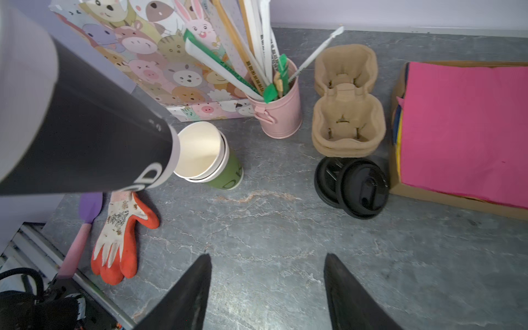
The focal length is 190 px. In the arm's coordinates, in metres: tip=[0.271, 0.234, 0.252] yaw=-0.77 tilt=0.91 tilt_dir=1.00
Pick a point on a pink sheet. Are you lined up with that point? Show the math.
Pink sheet: pixel (464, 128)
Where the gripper would land if lowered straight down: (302, 255)
Offset right in the image ≈ 0.247 m
Offset up in the image ≈ 0.159 m
Image right, in the arm's axes = (cos(yaw), sin(yaw)) = (cos(-0.77), sin(-0.77)) = (0.718, -0.696)
Image up, in the arm's axes = (-sin(yaw), cos(yaw)) = (0.696, 0.718)
Move = offset right × image right + offset up × image up = 0.247 × (0.718, -0.696) + 0.159 × (0.696, 0.718) = (0.288, -0.058) m
Goal = tip + move = (0.271, 0.234) + (0.288, -0.058) = (0.559, 0.176) m
Length of the move = √(0.288² + (-0.058)²) = 0.294 m
Lined up (within 0.02 m)? 0.294 ≥ 0.02, so no
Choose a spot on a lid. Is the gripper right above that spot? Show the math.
Lid: pixel (362, 184)
Where the gripper would land if lowered straight down: (302, 255)
Offset right in the image ≈ 0.100 m
Offset up in the image ≈ 0.093 m
Image right, in the arm's axes = (cos(yaw), sin(yaw)) = (cos(-0.77), sin(-0.77)) = (0.718, -0.696)
Image up, in the arm's axes = (-sin(yaw), cos(yaw)) = (0.696, 0.718)
Move = offset right × image right + offset up × image up = 0.100 × (0.718, -0.696) + 0.093 × (0.696, 0.718) = (0.137, -0.003) m
Goal = tip + move = (0.271, 0.234) + (0.137, -0.003) = (0.408, 0.231) m
Length of the move = √(0.137² + (-0.003)²) = 0.137 m
Lined up (within 0.02 m)? 0.137 ≥ 0.02, so no
